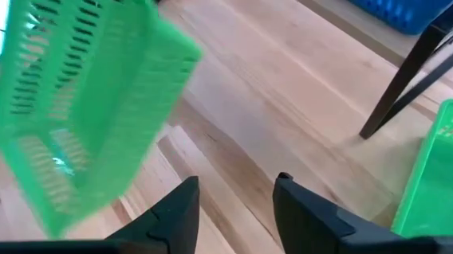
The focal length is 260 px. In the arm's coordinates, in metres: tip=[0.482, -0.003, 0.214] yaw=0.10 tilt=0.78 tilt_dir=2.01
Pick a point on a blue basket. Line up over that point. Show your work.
Blue basket: pixel (408, 13)
Spot straight below the gripper: (283, 220)
Gap right in the image ≈ 0.104 m
Gap up in the image ≈ 0.116 m
Image right, in the arm's axes = (cos(yaw), sin(yaw)) = (cos(0.10), sin(0.10)) = (0.995, 0.100)
Image up, in the arm's axes = (-sin(yaw), cos(yaw)) = (-0.100, 0.995)
Move = gap right · image right + gap up · image up = 0.104 · (0.995, 0.100) + 0.116 · (-0.100, 0.995) = (0.092, 0.126) m
New position = tip + move = (0.482, -0.003) + (0.092, 0.126) = (0.574, 0.123) m
Length of the move = √(0.092² + 0.126²) = 0.156 m
Already lined up (within 0.02 m)? 0.156 ≥ 0.02, so no
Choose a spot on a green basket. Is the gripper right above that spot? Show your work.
Green basket: pixel (429, 216)
Spot straight below the gripper: (283, 220)
Gap right in the image ≈ 0.147 m
Gap up in the image ≈ 0.000 m
Image right, in the arm's axes = (cos(yaw), sin(yaw)) = (cos(0.10), sin(0.10)) = (0.995, 0.100)
Image up, in the arm's axes = (-sin(yaw), cos(yaw)) = (-0.100, 0.995)
Move = gap right · image right + gap up · image up = 0.147 · (0.995, 0.100) + 0.000 · (-0.100, 0.995) = (0.146, 0.015) m
New position = tip + move = (0.482, -0.003) + (0.146, 0.015) = (0.628, 0.012) m
Length of the move = √(0.146² + 0.015²) = 0.147 m
Lined up (within 0.02 m)? 0.147 ≥ 0.02, so no
